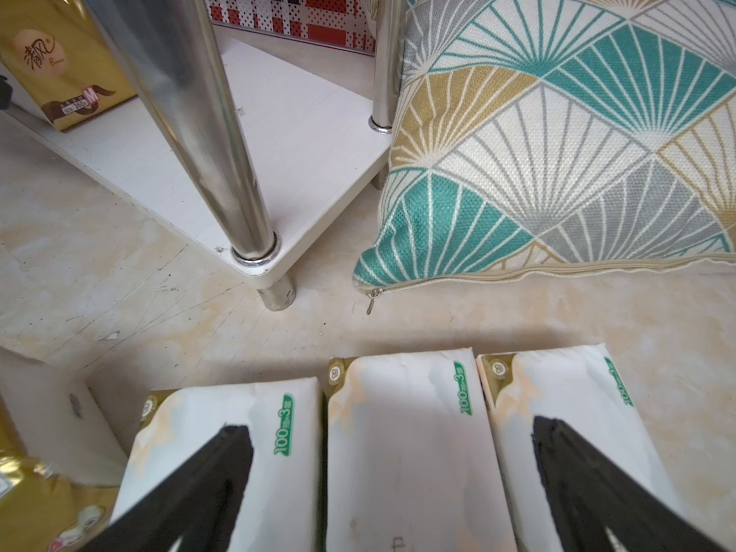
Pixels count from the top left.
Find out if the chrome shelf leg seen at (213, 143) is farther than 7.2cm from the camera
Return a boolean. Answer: true
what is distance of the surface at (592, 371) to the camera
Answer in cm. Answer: 17.8cm
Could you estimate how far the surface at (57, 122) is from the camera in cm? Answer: 24.7cm
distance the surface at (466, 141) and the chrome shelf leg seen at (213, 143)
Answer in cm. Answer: 12.0cm
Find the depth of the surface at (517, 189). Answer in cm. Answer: 15.5cm
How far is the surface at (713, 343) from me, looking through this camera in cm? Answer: 24.7cm
